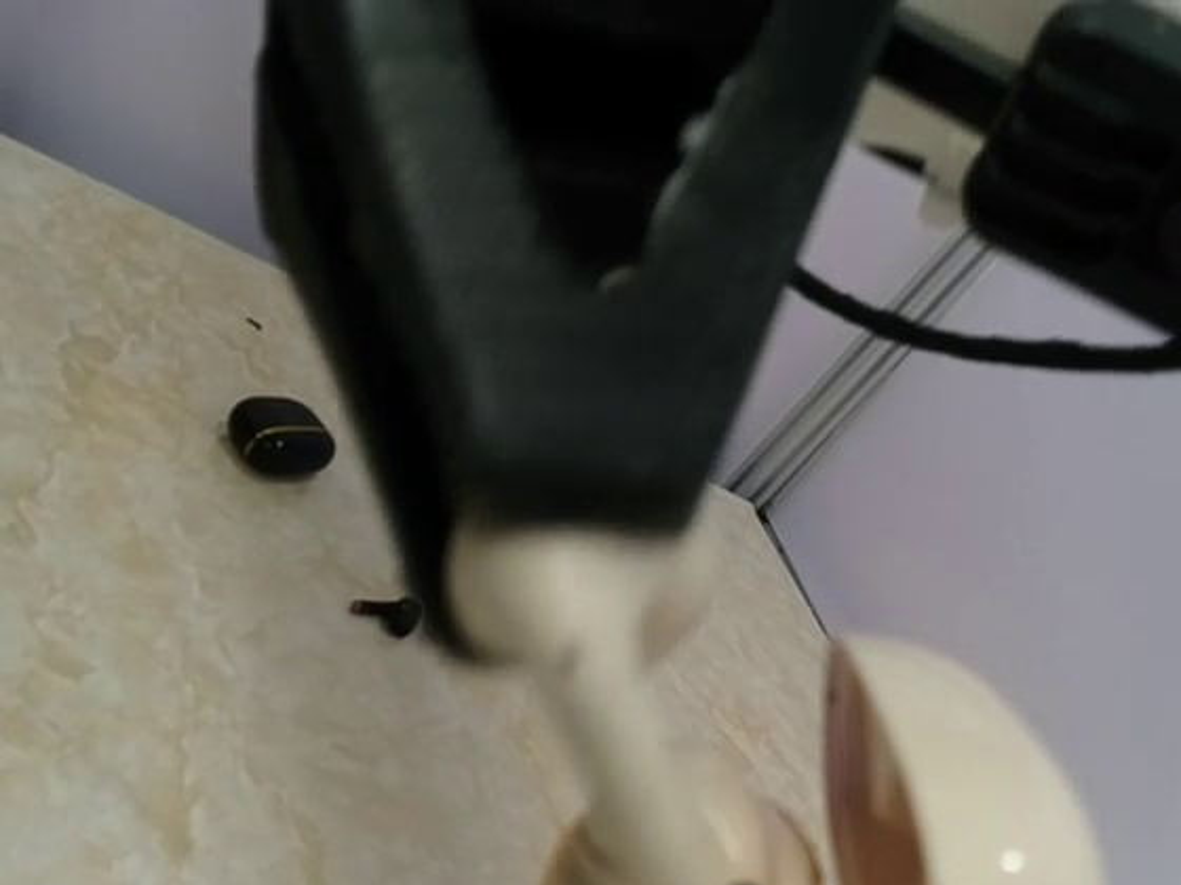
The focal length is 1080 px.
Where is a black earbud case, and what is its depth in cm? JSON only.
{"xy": [279, 439], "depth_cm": 49.9}
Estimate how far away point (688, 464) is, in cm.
6.5
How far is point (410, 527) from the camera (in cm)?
7.0
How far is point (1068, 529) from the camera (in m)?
0.76
